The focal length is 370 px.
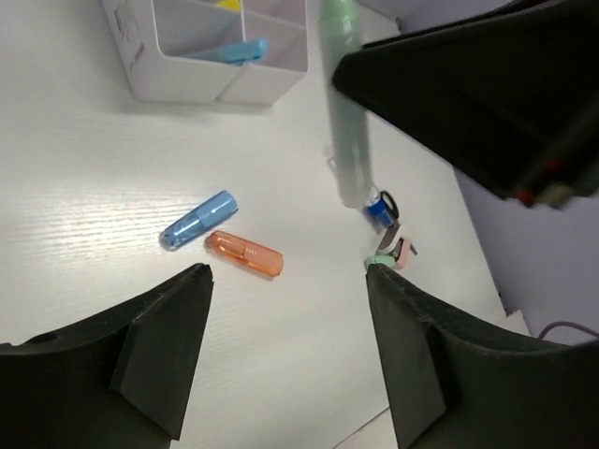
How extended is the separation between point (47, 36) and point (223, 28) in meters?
0.157

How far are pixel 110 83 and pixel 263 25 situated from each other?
17.0 cm

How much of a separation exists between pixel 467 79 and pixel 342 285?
0.359m

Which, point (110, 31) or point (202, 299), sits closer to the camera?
point (202, 299)

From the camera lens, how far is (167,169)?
358 millimetres

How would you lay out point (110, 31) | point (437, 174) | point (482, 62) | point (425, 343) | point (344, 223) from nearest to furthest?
point (425, 343) < point (482, 62) < point (110, 31) < point (344, 223) < point (437, 174)

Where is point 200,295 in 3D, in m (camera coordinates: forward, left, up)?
(0.136, 0.038, -0.024)

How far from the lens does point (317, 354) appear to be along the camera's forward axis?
40.3cm

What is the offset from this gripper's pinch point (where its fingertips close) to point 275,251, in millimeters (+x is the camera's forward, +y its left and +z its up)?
(249, 23, -7)

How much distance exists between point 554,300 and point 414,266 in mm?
366

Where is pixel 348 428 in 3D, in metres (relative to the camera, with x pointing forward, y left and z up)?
(0.399, -0.051, -0.219)

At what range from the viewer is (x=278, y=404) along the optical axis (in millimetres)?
355

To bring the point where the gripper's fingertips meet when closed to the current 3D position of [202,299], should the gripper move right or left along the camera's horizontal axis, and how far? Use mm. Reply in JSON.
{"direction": "left", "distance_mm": 32}

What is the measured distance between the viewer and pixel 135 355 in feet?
0.278

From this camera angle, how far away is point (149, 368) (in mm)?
92

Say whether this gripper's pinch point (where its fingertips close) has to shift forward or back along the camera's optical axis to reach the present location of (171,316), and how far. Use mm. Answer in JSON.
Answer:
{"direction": "back", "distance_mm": 42}

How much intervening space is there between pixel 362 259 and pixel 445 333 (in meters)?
0.430

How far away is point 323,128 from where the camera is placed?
1.763 feet

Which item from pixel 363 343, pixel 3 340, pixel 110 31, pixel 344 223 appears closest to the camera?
pixel 3 340

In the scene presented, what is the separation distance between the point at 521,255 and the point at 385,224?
40.4cm

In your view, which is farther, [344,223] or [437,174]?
[437,174]

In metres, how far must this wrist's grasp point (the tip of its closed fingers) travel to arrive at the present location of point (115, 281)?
0.209

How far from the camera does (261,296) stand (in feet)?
1.249

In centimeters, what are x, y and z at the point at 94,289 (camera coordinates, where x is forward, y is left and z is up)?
(28.5, 16.3, -4.7)

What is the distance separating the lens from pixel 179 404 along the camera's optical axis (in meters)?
0.114

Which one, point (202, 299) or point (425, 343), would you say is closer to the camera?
point (425, 343)

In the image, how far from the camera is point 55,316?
264 mm
